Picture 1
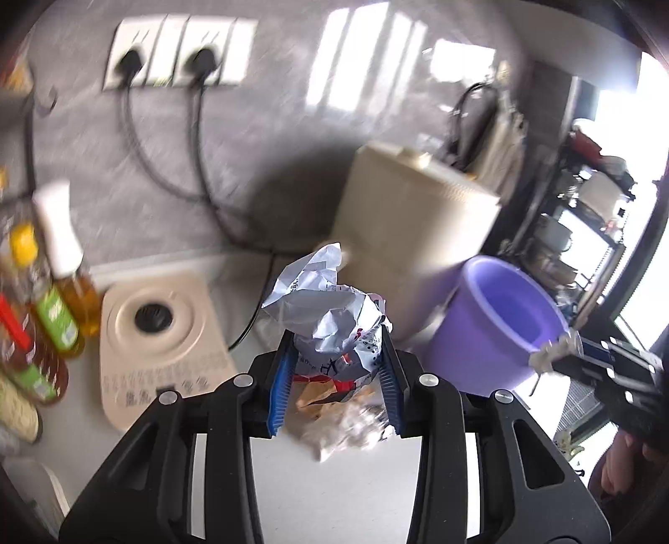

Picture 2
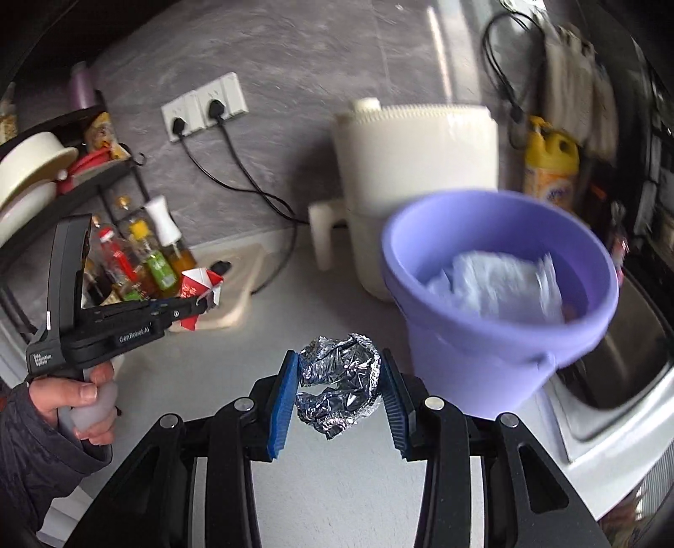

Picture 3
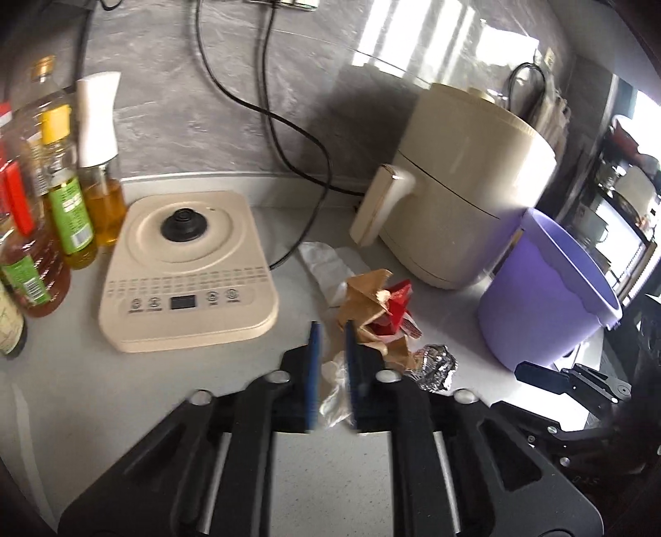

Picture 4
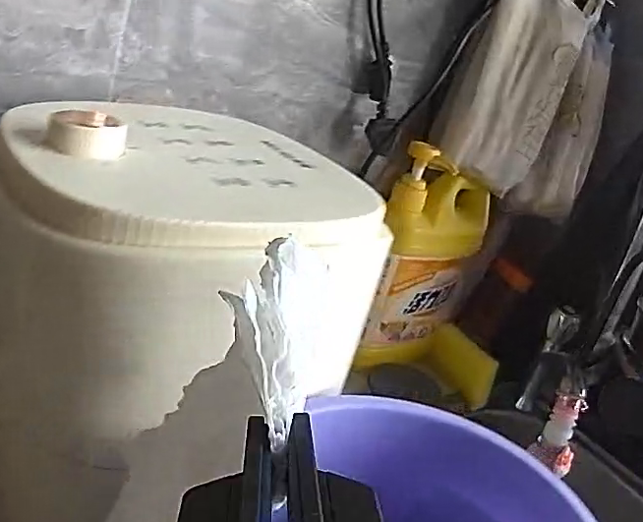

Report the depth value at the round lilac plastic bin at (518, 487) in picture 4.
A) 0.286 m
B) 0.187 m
A) 0.286 m
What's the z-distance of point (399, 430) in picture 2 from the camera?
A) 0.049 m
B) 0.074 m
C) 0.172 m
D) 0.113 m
B) 0.074 m
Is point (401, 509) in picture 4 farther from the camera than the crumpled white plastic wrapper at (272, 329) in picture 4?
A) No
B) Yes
B) Yes
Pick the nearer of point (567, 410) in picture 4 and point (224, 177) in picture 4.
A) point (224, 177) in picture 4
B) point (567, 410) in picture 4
A) point (224, 177) in picture 4
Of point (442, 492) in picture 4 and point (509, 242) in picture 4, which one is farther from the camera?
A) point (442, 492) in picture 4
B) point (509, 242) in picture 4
B) point (509, 242) in picture 4
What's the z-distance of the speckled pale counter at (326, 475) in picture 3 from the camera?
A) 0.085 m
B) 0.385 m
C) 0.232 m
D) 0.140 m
D) 0.140 m
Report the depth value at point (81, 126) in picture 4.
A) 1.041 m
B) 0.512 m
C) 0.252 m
C) 0.252 m
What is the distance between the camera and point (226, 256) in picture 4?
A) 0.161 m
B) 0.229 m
B) 0.229 m
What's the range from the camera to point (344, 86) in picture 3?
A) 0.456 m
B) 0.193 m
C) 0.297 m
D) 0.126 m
C) 0.297 m
